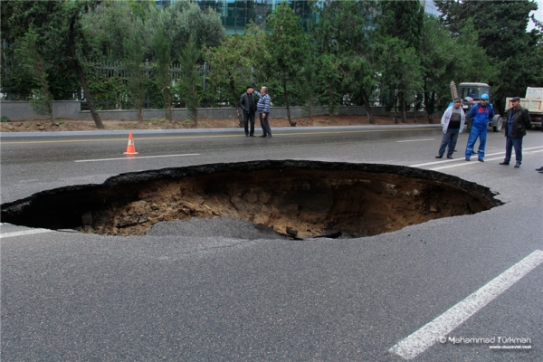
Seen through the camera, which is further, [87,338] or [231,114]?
[231,114]

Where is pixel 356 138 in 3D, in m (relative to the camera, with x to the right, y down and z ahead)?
(3.08, -1.53, 15.59)

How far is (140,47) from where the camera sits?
18.6 metres

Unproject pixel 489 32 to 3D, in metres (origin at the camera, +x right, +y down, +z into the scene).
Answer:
(17.07, -11.68, 33.59)

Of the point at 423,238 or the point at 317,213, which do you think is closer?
the point at 423,238

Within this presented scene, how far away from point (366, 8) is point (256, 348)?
25.3 meters

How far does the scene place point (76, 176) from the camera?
6875 mm

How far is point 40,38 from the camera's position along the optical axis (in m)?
15.4

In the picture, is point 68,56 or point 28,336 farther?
point 68,56

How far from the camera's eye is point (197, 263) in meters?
3.83

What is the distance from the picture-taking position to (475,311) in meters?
3.11

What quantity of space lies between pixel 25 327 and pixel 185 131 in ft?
47.5

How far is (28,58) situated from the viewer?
49.9 ft

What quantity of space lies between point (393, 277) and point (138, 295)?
2.10 m

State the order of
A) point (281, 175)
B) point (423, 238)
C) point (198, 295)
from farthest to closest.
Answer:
1. point (281, 175)
2. point (423, 238)
3. point (198, 295)

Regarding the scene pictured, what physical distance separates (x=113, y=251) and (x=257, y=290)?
1.57 metres

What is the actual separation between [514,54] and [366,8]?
16197 millimetres

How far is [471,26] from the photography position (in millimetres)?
31031

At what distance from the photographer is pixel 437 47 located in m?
26.4

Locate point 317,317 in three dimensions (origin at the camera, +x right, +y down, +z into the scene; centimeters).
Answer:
(32, 94, 296)

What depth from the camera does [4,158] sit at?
8703 millimetres

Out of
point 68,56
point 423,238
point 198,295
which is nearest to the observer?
point 198,295

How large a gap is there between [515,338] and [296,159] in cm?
663
